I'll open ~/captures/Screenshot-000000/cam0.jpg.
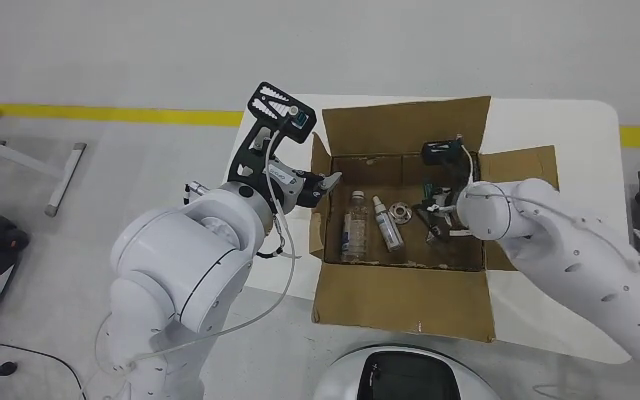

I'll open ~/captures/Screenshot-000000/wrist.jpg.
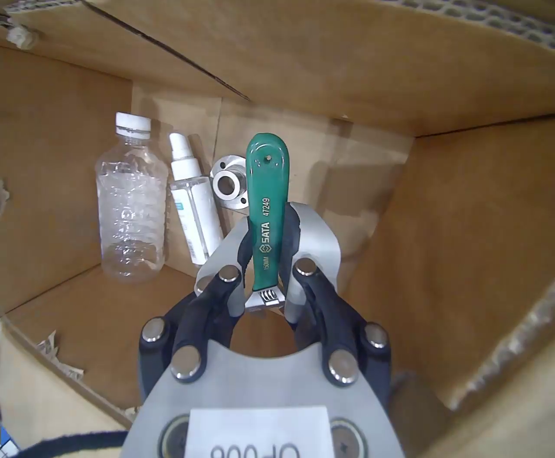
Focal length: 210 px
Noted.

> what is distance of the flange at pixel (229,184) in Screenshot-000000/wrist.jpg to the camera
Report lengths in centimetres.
approx. 21.4cm
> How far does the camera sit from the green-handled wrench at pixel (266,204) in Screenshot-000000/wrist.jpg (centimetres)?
approx. 11.0cm
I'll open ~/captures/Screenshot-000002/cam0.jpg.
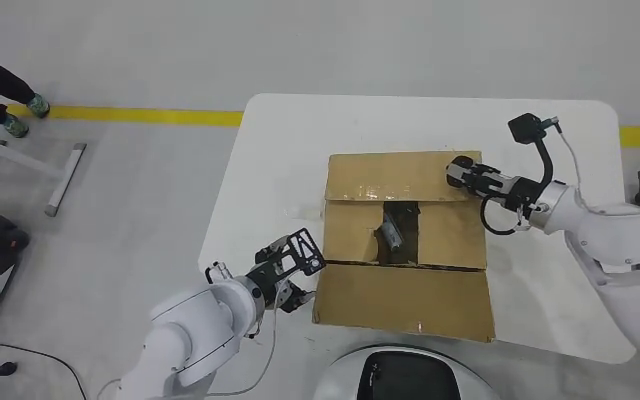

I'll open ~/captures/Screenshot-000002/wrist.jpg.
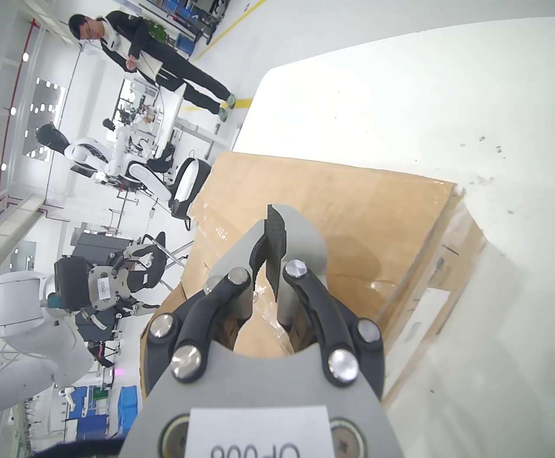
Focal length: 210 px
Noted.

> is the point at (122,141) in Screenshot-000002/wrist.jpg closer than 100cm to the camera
no
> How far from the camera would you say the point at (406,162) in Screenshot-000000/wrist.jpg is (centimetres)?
approx. 16.5cm
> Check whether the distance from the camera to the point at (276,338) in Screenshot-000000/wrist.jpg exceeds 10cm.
yes
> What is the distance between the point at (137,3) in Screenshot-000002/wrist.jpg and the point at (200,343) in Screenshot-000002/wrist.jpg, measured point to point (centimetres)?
approx. 740.9cm
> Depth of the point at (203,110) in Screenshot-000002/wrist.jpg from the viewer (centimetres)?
approx. 327.6cm
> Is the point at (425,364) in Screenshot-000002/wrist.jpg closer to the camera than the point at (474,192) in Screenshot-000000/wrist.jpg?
no
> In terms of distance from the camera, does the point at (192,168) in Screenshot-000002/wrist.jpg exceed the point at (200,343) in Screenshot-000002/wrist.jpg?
yes
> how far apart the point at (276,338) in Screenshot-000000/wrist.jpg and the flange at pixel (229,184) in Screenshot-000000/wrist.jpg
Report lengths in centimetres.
approx. 17.3cm
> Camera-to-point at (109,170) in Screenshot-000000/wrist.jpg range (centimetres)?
approx. 19.9cm
